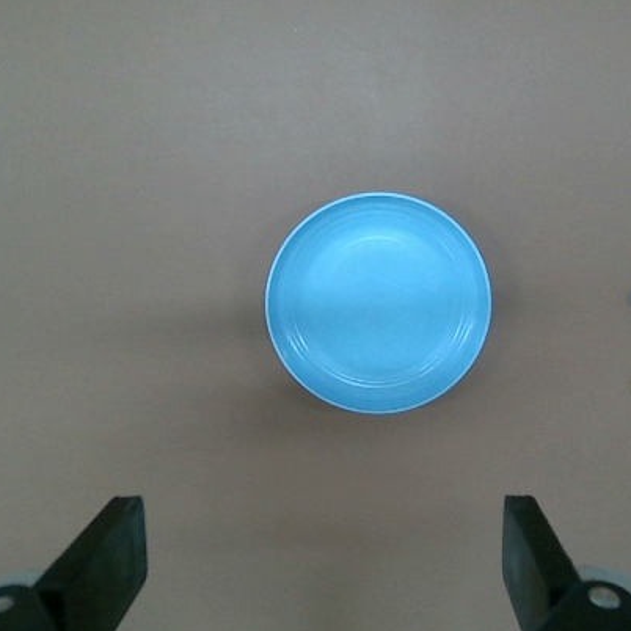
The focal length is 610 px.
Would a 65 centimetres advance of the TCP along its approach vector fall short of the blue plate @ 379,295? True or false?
false
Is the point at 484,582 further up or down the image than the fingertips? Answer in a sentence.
In the image, the point at 484,582 appears further down.
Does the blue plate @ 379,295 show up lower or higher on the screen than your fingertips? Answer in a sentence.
The blue plate @ 379,295 is higher in the image.
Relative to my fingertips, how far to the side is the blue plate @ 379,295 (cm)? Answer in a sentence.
I'd say 2.3 centimetres to the right.
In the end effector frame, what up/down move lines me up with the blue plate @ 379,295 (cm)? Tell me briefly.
Roughly 1.4 centimetres up.
